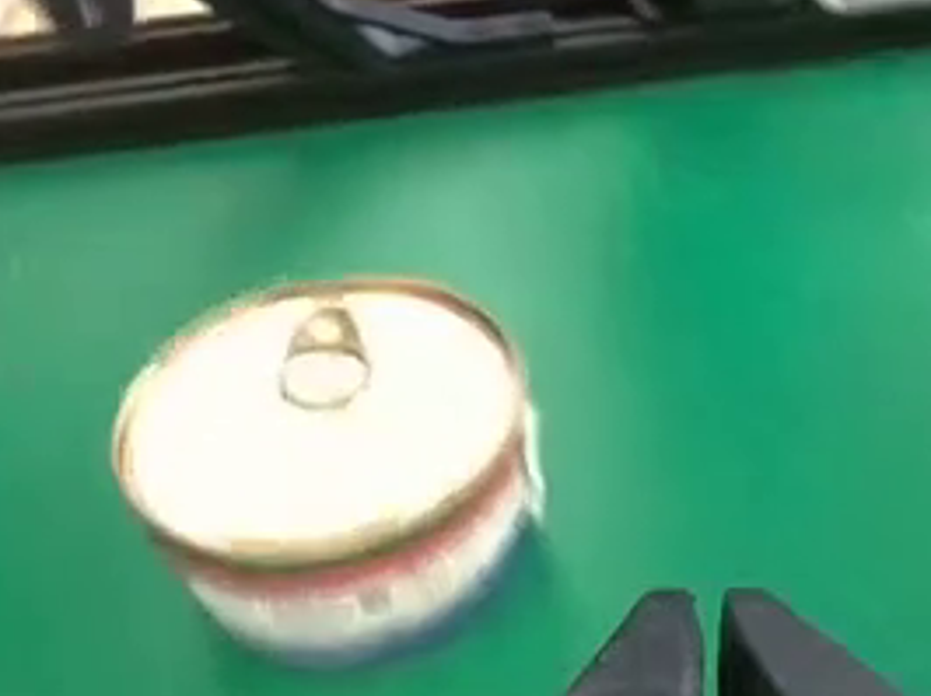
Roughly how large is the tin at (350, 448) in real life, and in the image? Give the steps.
Physical size ≈ 8.0 cm
Edge pixels: (179, 570), (505, 340)
Apparent size = √((505 - 179)² + (570 - 340)²) = 399 px
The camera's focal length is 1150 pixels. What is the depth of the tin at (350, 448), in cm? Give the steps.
Depth = focal length · physical size / apparent size = 1150 · 8.0 / 399 = 23.1 cm
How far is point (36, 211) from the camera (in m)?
0.391
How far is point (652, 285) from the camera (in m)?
0.338
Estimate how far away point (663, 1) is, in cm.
42.9
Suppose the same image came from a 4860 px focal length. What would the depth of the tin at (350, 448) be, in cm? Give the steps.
Depth = focal length · physical size / apparent size = 4860 · 8.0 / 399 = 97.4 cm
